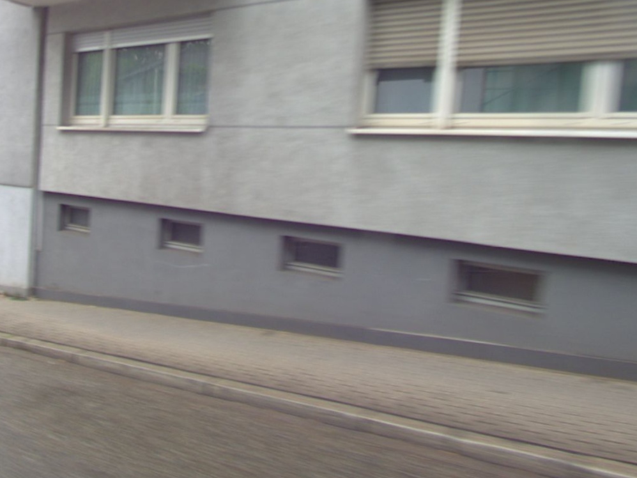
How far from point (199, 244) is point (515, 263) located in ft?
12.3

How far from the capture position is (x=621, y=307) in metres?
5.56

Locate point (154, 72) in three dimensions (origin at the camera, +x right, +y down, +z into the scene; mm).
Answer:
(-2222, -2203, 8361)

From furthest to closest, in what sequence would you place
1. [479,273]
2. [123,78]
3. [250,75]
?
[123,78] > [250,75] > [479,273]

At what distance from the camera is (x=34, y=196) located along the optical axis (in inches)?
369

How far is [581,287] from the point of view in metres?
5.71

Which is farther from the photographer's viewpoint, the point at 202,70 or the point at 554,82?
the point at 202,70

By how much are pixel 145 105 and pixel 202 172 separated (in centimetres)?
162

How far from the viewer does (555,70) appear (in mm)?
6079

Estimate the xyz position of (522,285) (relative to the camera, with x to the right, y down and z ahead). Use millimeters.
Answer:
(1845, 409, 6407)

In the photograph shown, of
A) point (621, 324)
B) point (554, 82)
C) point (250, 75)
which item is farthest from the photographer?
point (250, 75)

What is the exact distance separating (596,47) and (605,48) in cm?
8

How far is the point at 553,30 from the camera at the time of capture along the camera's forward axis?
19.2 ft

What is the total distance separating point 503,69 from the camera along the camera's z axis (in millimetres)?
6181

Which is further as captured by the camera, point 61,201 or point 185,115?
point 61,201

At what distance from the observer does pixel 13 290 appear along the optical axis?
969 cm

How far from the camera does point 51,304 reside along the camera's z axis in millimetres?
8874

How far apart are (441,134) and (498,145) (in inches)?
20.3

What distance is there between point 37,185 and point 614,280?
7.76 meters

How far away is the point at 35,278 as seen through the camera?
31.3ft

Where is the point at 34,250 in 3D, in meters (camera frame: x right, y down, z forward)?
(-4.47, 0.19, 9.47)

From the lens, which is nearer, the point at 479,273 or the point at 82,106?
the point at 479,273

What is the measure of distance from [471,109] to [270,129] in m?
2.11
